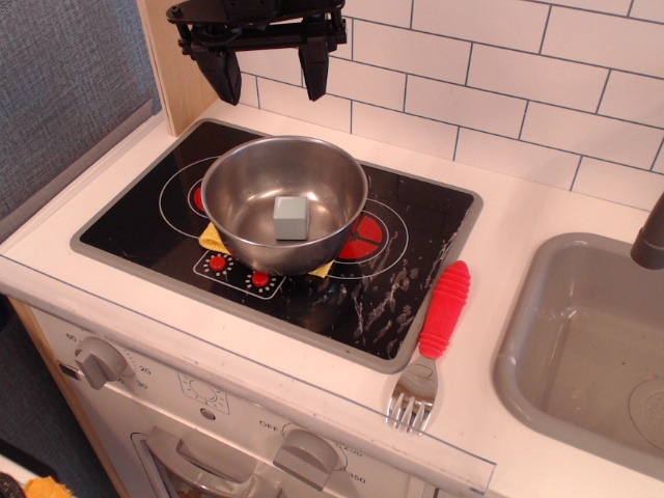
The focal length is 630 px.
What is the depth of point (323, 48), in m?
0.366
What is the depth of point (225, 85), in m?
0.396
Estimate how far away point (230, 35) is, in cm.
37.5
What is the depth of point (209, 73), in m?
0.386
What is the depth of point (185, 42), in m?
0.378
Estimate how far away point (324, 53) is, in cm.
36.9
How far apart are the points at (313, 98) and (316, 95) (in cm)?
0.3
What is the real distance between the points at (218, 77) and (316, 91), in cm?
6.2
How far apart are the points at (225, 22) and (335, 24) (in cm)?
6.3
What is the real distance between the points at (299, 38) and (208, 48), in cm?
5.4
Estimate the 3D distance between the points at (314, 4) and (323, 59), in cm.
3.2
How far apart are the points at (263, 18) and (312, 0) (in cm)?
3.0
